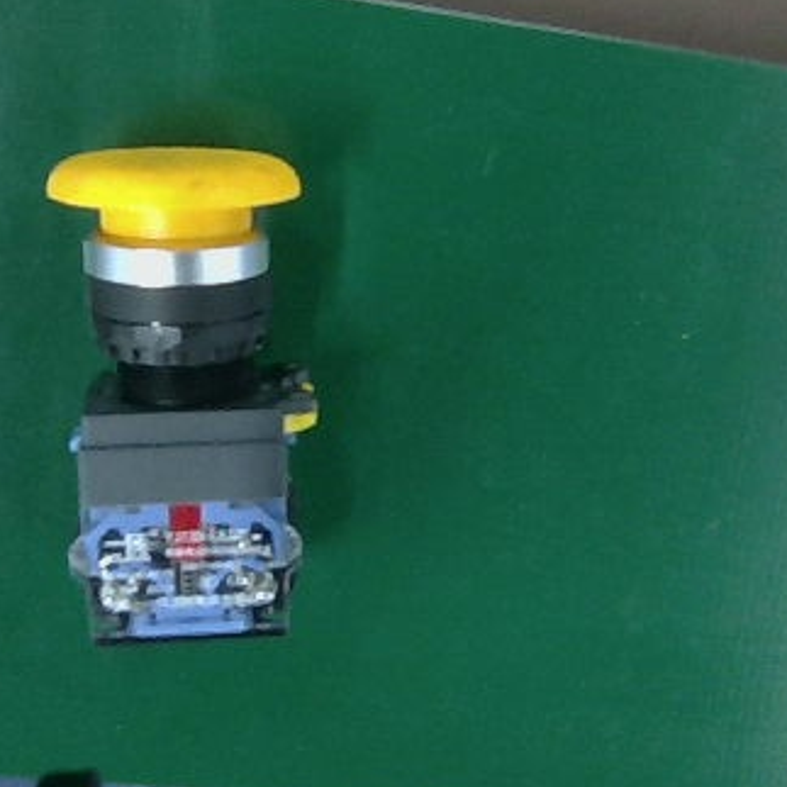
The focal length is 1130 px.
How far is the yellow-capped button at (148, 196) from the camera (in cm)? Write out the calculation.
True size ≈ 4.0 cm
Edge pixels: (49, 196), (298, 196)
Size in pixels = 298 − 49 = 249 px
Distance = focal length × true size ÷ size in pixels = 1130 × 4.0 ÷ 249 = 18.2 cm
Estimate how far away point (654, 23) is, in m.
0.264
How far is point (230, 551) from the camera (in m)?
0.178
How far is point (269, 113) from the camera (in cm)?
19.4
